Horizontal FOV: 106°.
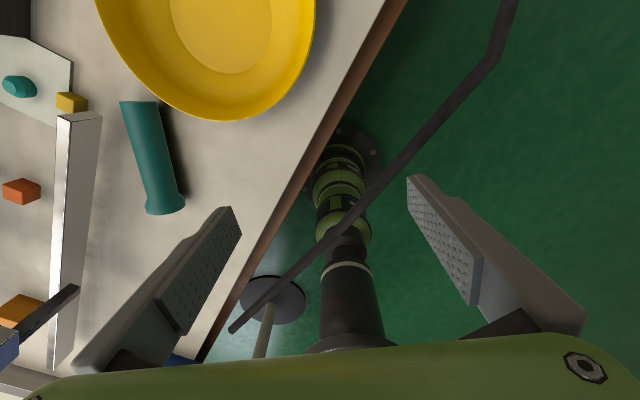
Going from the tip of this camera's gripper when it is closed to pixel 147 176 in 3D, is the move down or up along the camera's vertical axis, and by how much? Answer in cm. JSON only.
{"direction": "up", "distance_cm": 3.6}

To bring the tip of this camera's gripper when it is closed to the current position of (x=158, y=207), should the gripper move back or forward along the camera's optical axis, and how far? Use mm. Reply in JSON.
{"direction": "forward", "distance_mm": 196}

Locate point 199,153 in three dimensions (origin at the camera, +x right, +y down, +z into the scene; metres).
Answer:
(-0.178, -0.069, 0.356)

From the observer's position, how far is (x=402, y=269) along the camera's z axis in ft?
4.781

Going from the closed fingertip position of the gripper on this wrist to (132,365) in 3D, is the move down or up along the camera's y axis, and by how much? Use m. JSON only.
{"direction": "down", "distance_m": 0.041}

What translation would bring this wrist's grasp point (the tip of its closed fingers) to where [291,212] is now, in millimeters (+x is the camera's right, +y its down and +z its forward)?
(-153, 63, 1160)

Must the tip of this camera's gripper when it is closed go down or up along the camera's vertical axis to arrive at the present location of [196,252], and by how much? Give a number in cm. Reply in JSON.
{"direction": "down", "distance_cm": 1.9}

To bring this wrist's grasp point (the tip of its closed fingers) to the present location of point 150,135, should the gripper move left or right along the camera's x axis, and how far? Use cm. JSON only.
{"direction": "left", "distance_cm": 21.8}

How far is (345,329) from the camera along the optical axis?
36.1 centimetres

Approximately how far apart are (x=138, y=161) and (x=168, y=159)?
3.4cm

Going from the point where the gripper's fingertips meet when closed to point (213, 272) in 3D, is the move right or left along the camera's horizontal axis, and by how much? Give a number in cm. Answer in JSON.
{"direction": "left", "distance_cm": 5.1}

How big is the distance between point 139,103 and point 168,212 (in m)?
0.147

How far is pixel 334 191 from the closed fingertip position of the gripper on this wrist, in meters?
0.618

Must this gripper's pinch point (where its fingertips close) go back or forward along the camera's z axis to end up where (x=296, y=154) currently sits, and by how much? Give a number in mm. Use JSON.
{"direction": "forward", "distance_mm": 206}

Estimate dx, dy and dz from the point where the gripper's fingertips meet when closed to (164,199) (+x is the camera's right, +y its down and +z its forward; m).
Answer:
(-0.222, -0.005, 0.200)

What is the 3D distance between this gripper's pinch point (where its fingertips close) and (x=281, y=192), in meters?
0.242

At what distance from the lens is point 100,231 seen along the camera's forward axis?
1.398 feet

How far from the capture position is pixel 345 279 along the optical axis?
44.9cm

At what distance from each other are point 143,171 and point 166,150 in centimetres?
4.0

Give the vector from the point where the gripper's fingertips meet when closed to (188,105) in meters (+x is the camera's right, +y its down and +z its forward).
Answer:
(-0.156, -0.117, 0.141)
